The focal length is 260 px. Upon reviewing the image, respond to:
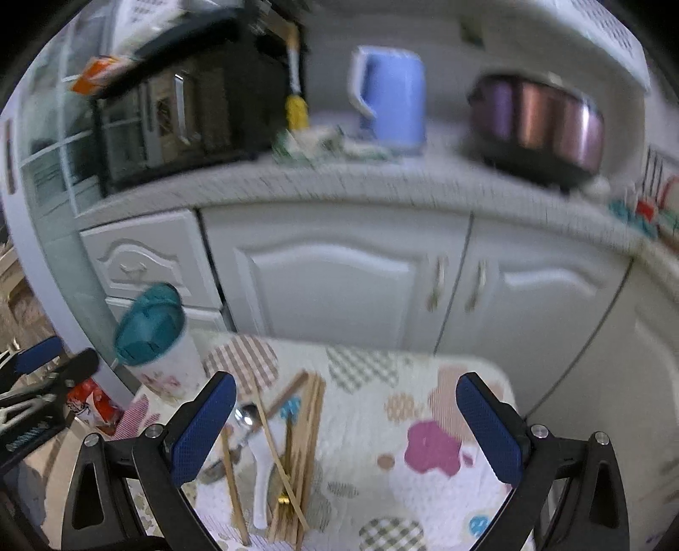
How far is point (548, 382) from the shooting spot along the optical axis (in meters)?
0.55

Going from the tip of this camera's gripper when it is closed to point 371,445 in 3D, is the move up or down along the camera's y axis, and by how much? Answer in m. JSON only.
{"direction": "down", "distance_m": 0.138}

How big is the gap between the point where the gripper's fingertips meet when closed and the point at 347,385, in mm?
237

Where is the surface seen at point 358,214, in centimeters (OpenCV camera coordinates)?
(2.3, -12.4, 36.2)

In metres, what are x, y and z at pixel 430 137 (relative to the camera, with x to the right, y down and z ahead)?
(0.260, -0.482, 0.629)

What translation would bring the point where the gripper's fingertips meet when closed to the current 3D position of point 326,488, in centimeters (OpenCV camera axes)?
(-1.9, 17.2, 10.7)

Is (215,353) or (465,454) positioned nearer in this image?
(465,454)

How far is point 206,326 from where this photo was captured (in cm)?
50.8

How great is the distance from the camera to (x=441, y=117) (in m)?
0.58

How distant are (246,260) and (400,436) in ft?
1.23

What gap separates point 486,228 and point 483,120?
0.959 ft

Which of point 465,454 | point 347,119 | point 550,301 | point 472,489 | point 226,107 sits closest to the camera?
point 472,489

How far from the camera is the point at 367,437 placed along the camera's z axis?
0.946ft

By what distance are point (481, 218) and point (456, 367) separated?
0.749ft

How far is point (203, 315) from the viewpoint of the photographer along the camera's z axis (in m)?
0.50

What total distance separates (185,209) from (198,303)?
8.20 inches

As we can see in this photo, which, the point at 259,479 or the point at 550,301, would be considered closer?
the point at 259,479

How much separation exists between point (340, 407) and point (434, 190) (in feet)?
1.02

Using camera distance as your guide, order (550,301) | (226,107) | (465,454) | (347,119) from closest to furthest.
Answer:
1. (465,454)
2. (226,107)
3. (550,301)
4. (347,119)

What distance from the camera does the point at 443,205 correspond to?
32.9 centimetres

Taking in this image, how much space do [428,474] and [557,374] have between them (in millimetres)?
574

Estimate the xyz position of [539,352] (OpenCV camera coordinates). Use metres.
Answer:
(0.465, 0.121, 0.481)

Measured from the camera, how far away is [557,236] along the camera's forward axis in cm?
31.9

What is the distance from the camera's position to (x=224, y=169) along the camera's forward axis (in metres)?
0.39

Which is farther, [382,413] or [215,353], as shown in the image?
[215,353]

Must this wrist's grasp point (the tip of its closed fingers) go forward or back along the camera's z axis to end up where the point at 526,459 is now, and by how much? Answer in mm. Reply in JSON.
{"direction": "back", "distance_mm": 76}

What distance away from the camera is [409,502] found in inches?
8.54
